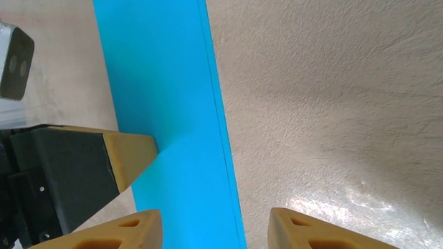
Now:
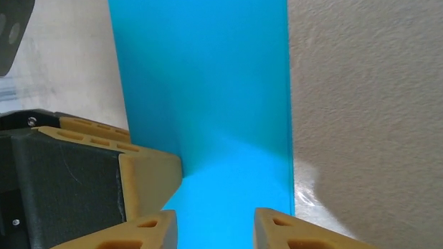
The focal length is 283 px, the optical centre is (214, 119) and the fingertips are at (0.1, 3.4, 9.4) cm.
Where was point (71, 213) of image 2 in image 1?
[76, 177]
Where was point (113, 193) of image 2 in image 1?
[103, 160]
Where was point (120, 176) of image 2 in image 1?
[105, 148]
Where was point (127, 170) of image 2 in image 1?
[110, 143]
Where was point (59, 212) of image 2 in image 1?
[68, 177]
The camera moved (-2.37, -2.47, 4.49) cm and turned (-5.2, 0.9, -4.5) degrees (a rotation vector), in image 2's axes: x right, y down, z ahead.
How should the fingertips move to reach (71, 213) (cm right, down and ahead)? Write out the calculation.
Same point in image 1: (76, 177)
Lens distortion: small
Corrected for the turn = (76, 177) rotated by (5.2, -0.9, 4.5) degrees = (69, 140)
Shift in y = 140 − 213 = -73 px
Pixels from centre = 140 − 119 = 21 px
Depth = (focal length × move down − pixels from centre × move ahead) ÷ shift = (283 × (-2.47) − 21 × 4.49) ÷ (-73) = (-699.01 − 94.29) ÷ (-73) = -793.3 ÷ (-73) = 10.9 cm
Right of the camera = (x − centre x) × depth ÷ focal length = (71 − 214) × 10.9 ÷ 283 = -5.5 cm
Down from the camera = (y − centre y) × depth ÷ focal length = (213 − 119) × 10.9 ÷ 283 = 3.6 cm
From the fingertips = (right, down, depth) − fingertips = (-5.5, 3.6, 10.9) − (0.1, 3.4, 9.4) = (-5.6, 0.2, 1.5) cm
If I closed now, would that point be between the fingertips? no
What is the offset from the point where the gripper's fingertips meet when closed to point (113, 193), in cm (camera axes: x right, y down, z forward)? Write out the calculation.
Same point in image 1: (103, 160)
Lens distortion: small
Corrected for the turn = (103, 160) rotated by (5.2, -0.9, 4.5) degrees = (97, 125)
Shift in y = 125 − 193 = -68 px
Pixels from centre = 125 − 119 = 6 px
Depth = (focal length × move down − pixels from centre × move ahead) ÷ shift = (283 × (-2.47) − 6 × 4.49) ÷ (-68) = (-699.01 − 26.94) ÷ (-68) = -725.95 ÷ (-68) = 10.7 cm
Right of the camera = (x − centre x) × depth ÷ focal length = (113 − 214) × 10.7 ÷ 283 = -3.8 cm
Down from the camera = (y − centre y) × depth ÷ focal length = (193 − 119) × 10.7 ÷ 283 = 2.8 cm
From the fingertips = (right, down, depth) − fingertips = (-3.8, 2.8, 10.7) − (0.1, 3.4, 9.4) = (-3.9, -0.6, 1.3) cm
If I closed now, would that point be between the fingertips? maybe
